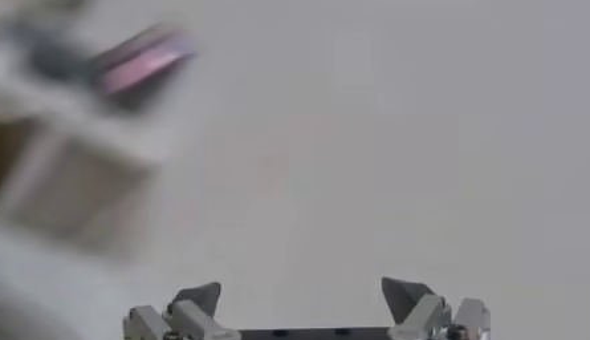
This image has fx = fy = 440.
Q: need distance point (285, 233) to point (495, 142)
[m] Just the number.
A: 0.221
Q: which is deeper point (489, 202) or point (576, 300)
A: point (489, 202)
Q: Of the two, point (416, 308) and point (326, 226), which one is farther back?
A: point (326, 226)
